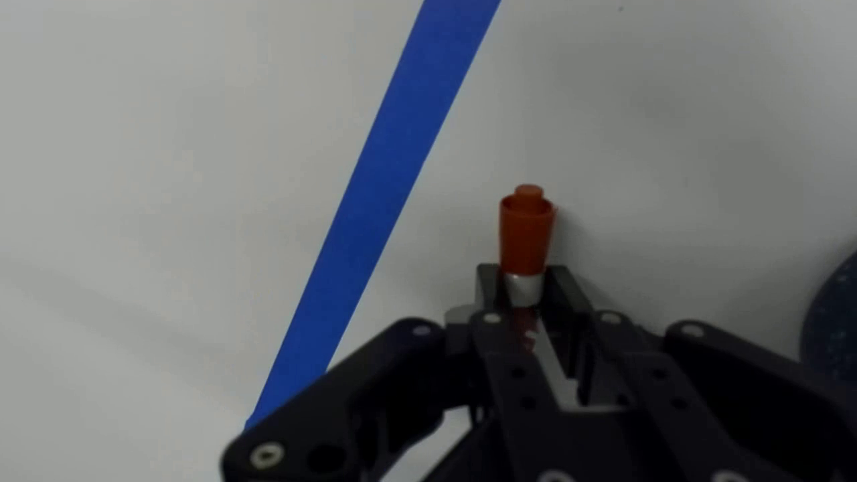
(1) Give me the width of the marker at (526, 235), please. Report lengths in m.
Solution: 0.015 metres
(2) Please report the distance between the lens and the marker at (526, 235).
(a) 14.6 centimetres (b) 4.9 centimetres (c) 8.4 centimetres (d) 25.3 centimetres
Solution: a
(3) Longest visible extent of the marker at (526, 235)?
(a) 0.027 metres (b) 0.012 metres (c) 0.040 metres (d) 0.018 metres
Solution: c
